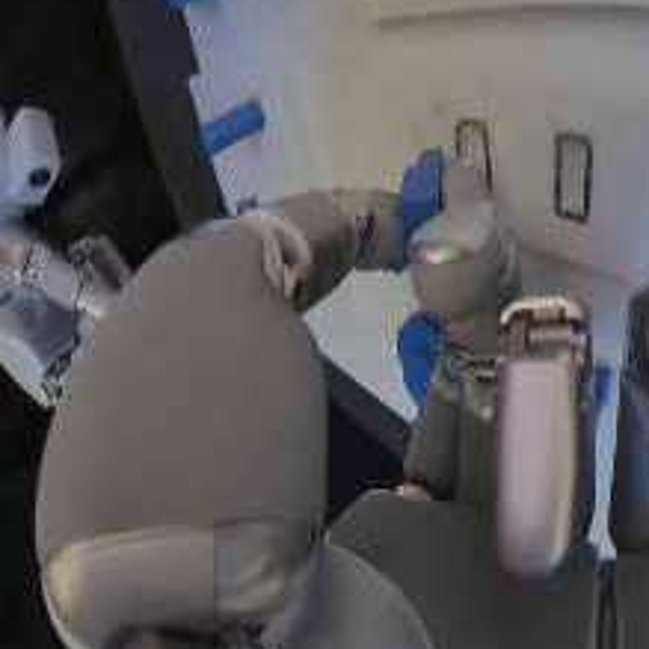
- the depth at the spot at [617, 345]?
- Approximately 123 millimetres.
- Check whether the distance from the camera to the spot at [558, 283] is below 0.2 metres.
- yes
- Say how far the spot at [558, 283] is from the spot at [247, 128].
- That's roughly 169 millimetres.
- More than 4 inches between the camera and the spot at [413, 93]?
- yes
